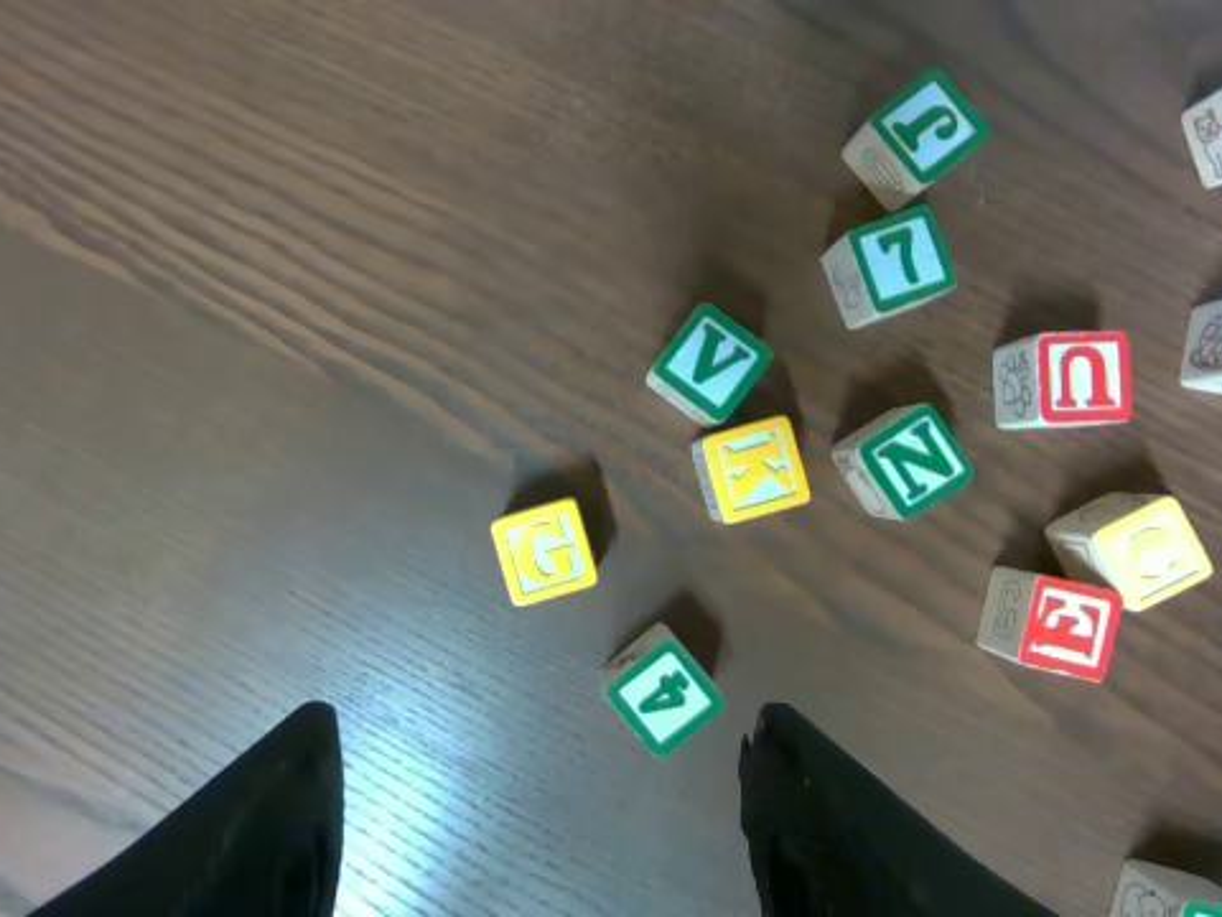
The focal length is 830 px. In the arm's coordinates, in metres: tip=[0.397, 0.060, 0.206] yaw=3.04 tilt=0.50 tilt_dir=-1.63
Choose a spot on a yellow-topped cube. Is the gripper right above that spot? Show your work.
Yellow-topped cube: at (747, 457)
Spot straight below the gripper: (545, 587)
Offset right in the picture ≈ 0.067 m
Offset up in the picture ≈ 0.044 m
Picture right, in the arm's axes = (cos(yaw), sin(yaw)) = (cos(3.04), sin(3.04)) = (-0.995, 0.101)
Picture up, in the arm's axes = (-sin(yaw), cos(yaw)) = (-0.101, -0.995)
Move = offset right × picture right + offset up × picture up = 0.067 × (-0.995, 0.101) + 0.044 × (-0.101, -0.995) = (-0.071, -0.037) m
Goal = tip + move = (0.397, 0.060) + (-0.071, -0.037) = (0.326, 0.023) m
Length of the move = √((-0.071)² + (-0.037)²) = 0.080 m
Lined up (within 0.02 m)? 0.080 ≥ 0.02, so no
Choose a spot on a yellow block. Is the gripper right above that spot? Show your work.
Yellow block: at (543, 548)
Spot straight below the gripper: (545, 587)
Offset right in the picture ≈ -0.001 m
Offset up in the picture ≈ 0.013 m
Picture right, in the arm's axes = (cos(yaw), sin(yaw)) = (cos(3.04), sin(3.04)) = (-0.995, 0.101)
Picture up, in the arm's axes = (-sin(yaw), cos(yaw)) = (-0.101, -0.995)
Move = offset right × picture right + offset up × picture up = -0.001 × (-0.995, 0.101) + 0.013 × (-0.101, -0.995) = (0.000, -0.013) m
Goal = tip + move = (0.397, 0.060) + (0.000, -0.013) = (0.397, 0.047) m
Length of the move = √(0.000² + (-0.013)²) = 0.013 m
Lined up (within 0.02 m)? 0.013 < 0.02, so yes
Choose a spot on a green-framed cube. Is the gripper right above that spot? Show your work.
Green-framed cube: at (714, 360)
Spot straight below the gripper: (545, 587)
Offset right in the picture ≈ 0.056 m
Offset up in the picture ≈ 0.076 m
Picture right, in the arm's axes = (cos(yaw), sin(yaw)) = (cos(3.04), sin(3.04)) = (-0.995, 0.101)
Picture up, in the arm's axes = (-sin(yaw), cos(yaw)) = (-0.101, -0.995)
Move = offset right × picture right + offset up × picture up = 0.056 × (-0.995, 0.101) + 0.076 × (-0.101, -0.995) = (-0.063, -0.070) m
Goal = tip + move = (0.397, 0.060) + (-0.063, -0.070) = (0.334, -0.010) m
Length of the move = √((-0.063)² + (-0.070)²) = 0.094 m
Lined up (within 0.02 m)? 0.094 ≥ 0.02, so no
